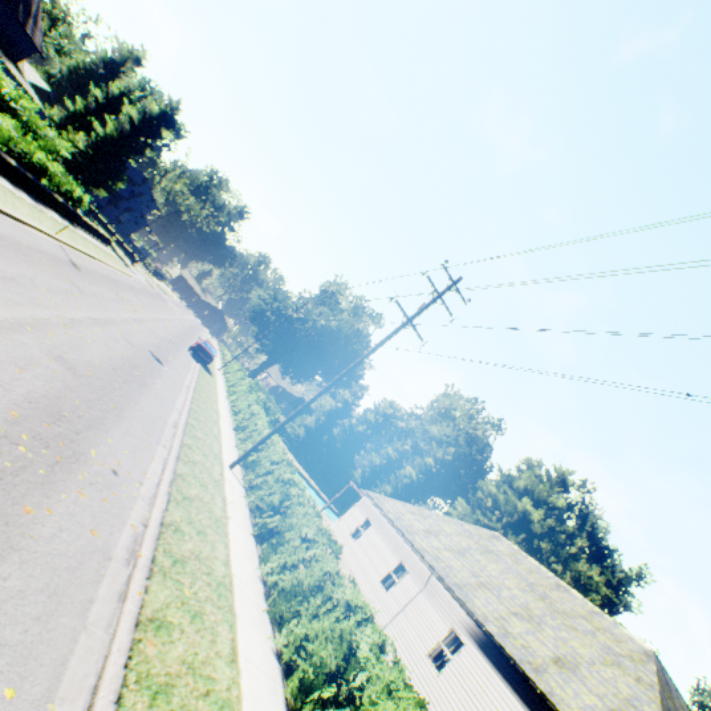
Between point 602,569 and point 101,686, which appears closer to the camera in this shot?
point 101,686

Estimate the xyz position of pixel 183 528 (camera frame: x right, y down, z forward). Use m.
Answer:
(-3.30, 3.38, 8.22)

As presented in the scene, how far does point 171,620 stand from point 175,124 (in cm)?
5775

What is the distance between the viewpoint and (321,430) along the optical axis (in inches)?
2001

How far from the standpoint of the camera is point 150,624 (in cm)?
526

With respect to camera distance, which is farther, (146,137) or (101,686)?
(146,137)

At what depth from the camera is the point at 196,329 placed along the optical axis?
69.9m

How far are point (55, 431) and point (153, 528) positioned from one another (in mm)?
2232

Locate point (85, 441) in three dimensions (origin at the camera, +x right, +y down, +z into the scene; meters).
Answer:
(-4.81, 1.56, 7.80)

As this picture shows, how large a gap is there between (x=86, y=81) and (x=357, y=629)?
10406cm

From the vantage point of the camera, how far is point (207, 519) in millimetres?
9698

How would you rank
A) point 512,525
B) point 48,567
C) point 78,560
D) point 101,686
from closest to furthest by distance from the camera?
point 101,686, point 48,567, point 78,560, point 512,525

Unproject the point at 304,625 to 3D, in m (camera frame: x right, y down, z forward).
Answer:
(-0.91, 4.89, 7.45)

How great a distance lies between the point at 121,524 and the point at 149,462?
3.11 meters

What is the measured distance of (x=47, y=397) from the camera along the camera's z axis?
7806 millimetres

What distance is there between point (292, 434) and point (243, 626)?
4329 centimetres

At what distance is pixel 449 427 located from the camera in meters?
62.7

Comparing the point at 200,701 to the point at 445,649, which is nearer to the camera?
the point at 200,701

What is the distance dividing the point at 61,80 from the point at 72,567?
104 metres

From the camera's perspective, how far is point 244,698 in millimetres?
5723

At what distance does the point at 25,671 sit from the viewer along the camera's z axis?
11.9 feet

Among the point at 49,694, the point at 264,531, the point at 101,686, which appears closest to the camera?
the point at 49,694

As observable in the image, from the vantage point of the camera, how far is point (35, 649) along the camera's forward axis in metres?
3.87
